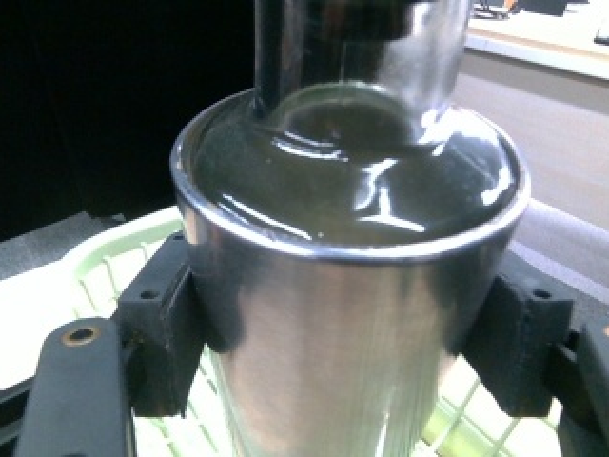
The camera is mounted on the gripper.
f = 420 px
- Tell me how far into the scene the spot at pixel (549, 69) sits, measured from the camera. (in inches) A rough figure will do. Digits only.
= 51
- Can you tell me whether the spot at pixel (50, 105) or the spot at pixel (301, 408) is closer to the camera?
= spot at pixel (301, 408)
- Is the spot at pixel (77, 162) more distant from the camera than 38 in?
= yep
- From the viewpoint of this shot, is the spot at pixel (25, 320) under 7 in away?
= nope
- Which is nearest the camera out of the spot at pixel (56, 358) and the spot at pixel (103, 25)?
= spot at pixel (56, 358)
